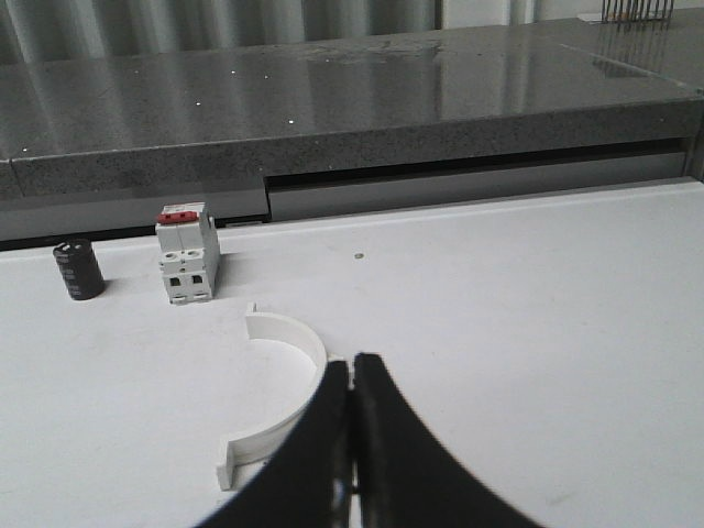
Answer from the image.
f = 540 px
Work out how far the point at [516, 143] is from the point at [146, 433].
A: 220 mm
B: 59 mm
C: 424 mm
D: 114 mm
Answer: C
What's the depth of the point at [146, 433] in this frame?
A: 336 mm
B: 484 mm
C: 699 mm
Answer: A
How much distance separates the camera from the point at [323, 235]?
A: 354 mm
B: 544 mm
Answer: B
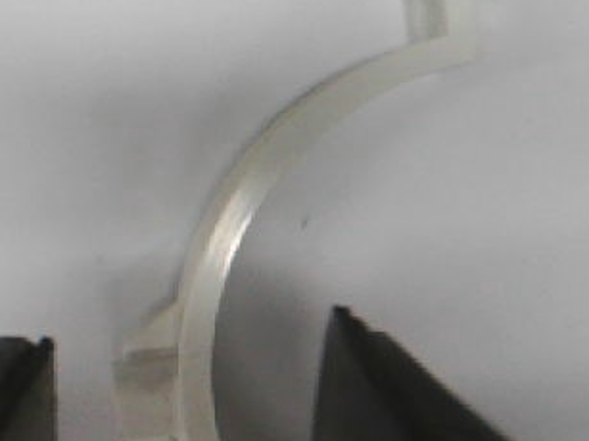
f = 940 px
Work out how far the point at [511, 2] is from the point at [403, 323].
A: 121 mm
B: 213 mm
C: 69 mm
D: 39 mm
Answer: C
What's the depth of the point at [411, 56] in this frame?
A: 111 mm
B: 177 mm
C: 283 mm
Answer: B
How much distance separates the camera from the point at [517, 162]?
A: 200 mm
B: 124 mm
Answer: A
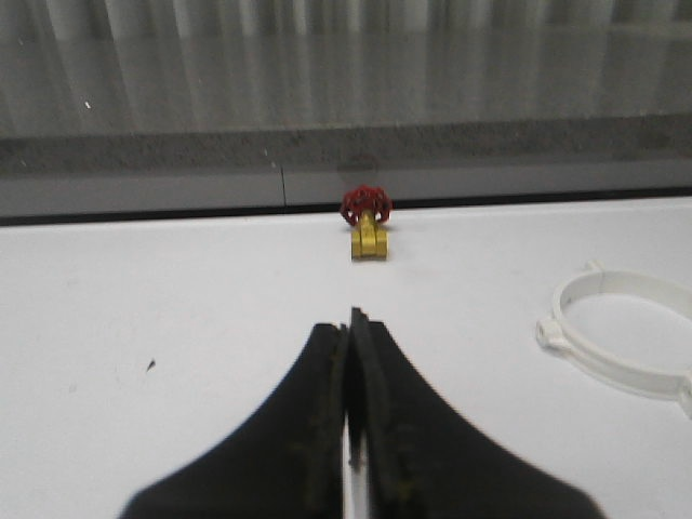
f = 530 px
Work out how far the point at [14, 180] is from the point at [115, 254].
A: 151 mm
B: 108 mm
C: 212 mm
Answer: A
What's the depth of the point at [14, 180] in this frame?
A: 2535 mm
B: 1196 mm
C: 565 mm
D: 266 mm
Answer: C
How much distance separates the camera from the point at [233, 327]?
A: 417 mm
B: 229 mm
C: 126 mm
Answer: A
